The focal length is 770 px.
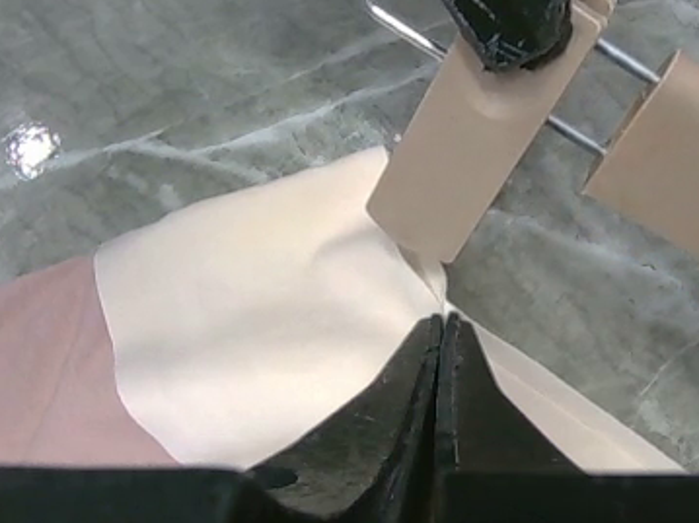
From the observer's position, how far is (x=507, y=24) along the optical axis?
11.3 cm

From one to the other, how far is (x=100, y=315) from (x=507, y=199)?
10.7 centimetres

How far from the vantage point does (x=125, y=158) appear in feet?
0.685

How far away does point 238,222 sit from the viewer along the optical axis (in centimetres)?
19.3

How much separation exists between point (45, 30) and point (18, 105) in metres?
0.021

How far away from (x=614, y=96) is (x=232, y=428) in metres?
0.129

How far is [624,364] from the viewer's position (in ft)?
0.642

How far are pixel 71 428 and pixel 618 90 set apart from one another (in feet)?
0.536

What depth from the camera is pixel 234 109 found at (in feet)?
0.678

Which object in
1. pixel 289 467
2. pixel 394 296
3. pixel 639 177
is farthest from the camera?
pixel 394 296

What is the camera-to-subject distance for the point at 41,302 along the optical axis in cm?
20.6

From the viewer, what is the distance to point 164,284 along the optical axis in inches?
7.65

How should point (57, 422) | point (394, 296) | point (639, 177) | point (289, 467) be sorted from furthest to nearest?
point (57, 422), point (394, 296), point (639, 177), point (289, 467)

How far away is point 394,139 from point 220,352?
0.070 metres

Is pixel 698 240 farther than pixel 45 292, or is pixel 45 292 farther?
pixel 45 292

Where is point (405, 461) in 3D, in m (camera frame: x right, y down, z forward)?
(0.006, 0.022, 0.083)

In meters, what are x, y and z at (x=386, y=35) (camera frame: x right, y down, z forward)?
(0.010, -0.060, 0.204)

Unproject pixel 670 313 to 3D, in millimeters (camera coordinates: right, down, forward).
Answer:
(86, 14, 195)

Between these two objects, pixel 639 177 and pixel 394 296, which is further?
pixel 394 296

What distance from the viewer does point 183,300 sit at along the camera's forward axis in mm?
192

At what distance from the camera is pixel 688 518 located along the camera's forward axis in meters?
0.031

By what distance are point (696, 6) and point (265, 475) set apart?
0.591 feet

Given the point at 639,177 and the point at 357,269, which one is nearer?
the point at 639,177
